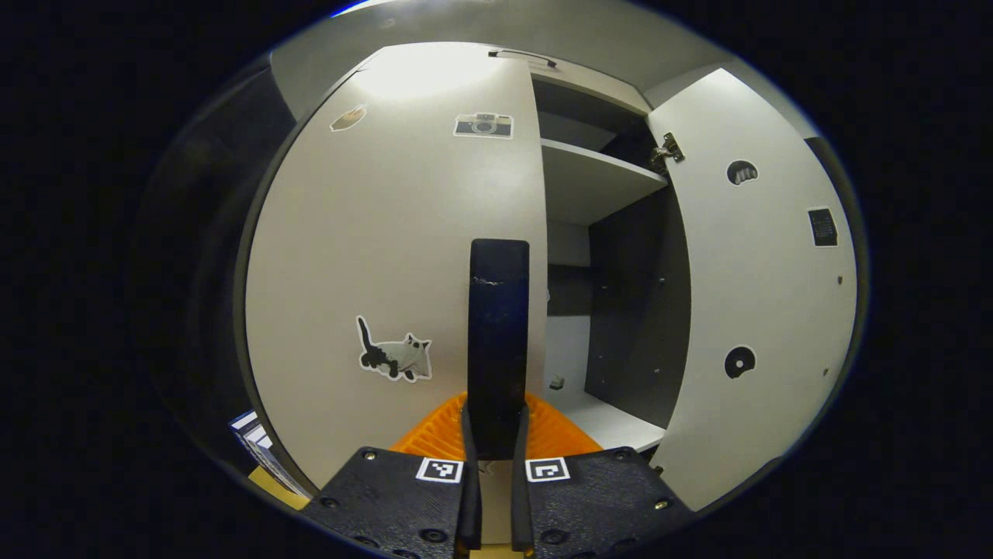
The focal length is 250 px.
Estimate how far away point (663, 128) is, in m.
0.243
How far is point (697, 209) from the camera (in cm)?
22.6
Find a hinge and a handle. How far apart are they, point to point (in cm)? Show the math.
Hinge: pixel (666, 149), depth ≈ 25.1 cm
Handle: pixel (496, 326), depth ≈ 13.0 cm
Offset across the image ≈ 35.6 cm
Depth offset = 25.1 - 13.0 = 12.1 cm
Distance = sqrt(offset across the image^2 + depth offset^2) = sqrt(35.6^2 + 12.1^2) = 37.6 cm
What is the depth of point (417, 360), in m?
0.154
